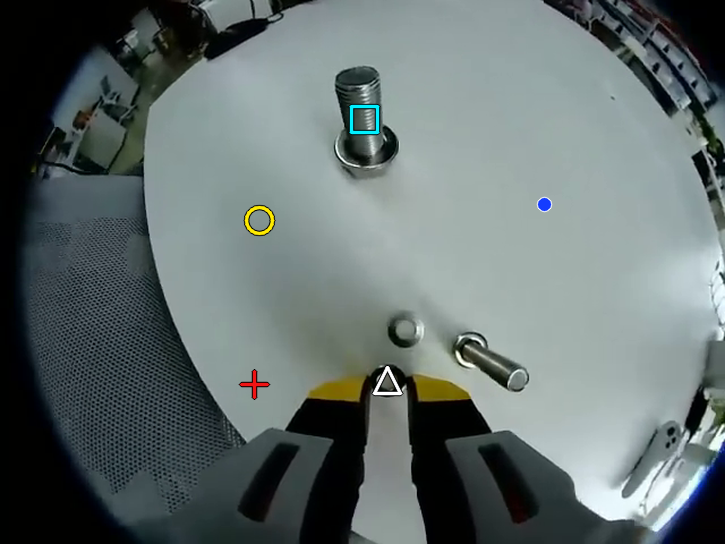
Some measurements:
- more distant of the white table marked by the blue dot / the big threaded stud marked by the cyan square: the white table
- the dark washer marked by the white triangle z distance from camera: 4.8 in
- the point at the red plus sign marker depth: 4.8 in
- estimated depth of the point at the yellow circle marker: 5.4 in
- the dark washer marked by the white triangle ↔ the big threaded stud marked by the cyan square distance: 5.2 in
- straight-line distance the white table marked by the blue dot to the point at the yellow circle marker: 7.5 in
